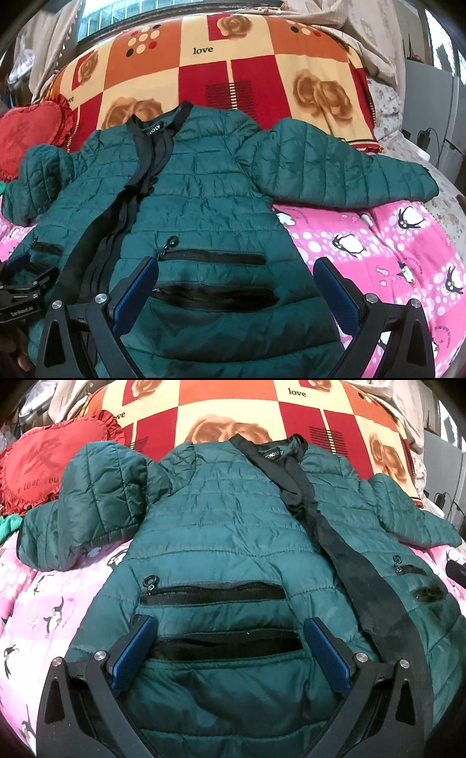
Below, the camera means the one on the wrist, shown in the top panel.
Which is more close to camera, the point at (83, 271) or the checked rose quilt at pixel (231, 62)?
the point at (83, 271)
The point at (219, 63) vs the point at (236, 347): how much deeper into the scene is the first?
31.4 cm
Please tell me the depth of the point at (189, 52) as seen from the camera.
40.1 cm
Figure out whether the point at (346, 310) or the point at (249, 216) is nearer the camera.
the point at (346, 310)
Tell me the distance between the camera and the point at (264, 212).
25.7 cm
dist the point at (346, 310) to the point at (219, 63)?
53.0 cm
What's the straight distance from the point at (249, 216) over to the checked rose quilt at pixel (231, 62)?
41.0 cm
